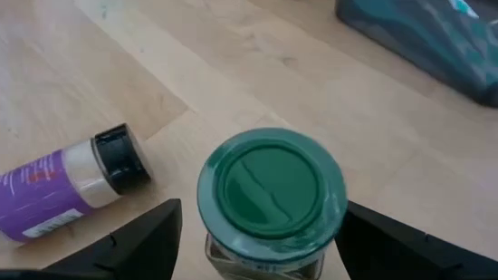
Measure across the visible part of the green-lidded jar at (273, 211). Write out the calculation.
Real span ≈ 3.9 cm
Opposite edges: (197, 190), (338, 229)
Apparent span = √((338 - 197)² + (229 - 190)²) = 146 px
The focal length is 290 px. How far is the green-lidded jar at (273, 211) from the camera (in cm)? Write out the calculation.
Distance from the camera = focal length × real span / apparent span = 290 × 3.9 / 146 = 7.7 cm
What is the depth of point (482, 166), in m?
0.196
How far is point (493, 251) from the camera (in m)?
0.168
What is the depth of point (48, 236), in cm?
20.1
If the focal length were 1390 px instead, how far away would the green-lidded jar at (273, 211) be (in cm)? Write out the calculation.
Distance from the camera = focal length × real span / apparent span = 1390 × 3.9 / 146 = 37.1 cm
